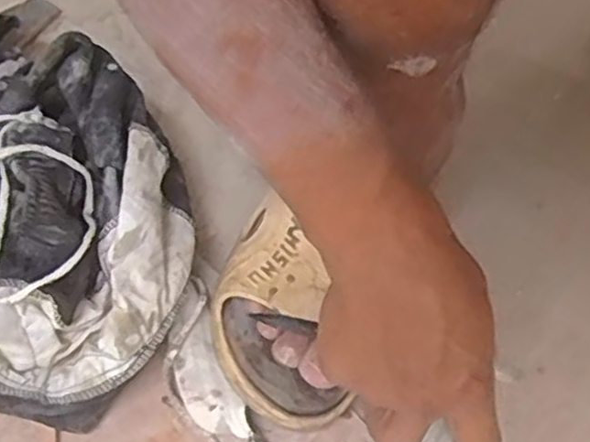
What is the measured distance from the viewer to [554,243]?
1.854 ft

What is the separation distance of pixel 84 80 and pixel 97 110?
21 millimetres

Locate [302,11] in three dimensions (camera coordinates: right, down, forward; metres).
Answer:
(0.002, -0.089, 0.325)

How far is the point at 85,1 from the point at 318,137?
0.390m

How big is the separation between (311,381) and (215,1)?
234 millimetres

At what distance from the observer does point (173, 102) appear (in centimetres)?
59.6

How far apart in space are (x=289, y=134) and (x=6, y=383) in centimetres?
21.8

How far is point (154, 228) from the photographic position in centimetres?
43.8

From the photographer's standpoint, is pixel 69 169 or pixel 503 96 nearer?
pixel 69 169

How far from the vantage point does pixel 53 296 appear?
0.400m

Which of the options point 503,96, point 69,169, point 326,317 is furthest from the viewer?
point 503,96

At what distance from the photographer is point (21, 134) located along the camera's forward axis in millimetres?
434

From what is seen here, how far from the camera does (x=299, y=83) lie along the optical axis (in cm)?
32.5

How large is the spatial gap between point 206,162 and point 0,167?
0.573 ft

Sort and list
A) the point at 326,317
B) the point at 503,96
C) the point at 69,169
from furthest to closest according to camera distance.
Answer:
the point at 503,96 > the point at 69,169 > the point at 326,317

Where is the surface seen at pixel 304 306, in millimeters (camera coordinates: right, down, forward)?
(5, 52, 446)

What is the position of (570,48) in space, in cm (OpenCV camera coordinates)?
(24.1, -15.2, 71.6)

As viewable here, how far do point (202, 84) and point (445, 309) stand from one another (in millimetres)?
153

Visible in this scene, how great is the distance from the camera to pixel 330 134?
13.08 inches

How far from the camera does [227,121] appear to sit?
332 millimetres

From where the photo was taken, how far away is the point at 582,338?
52.5cm
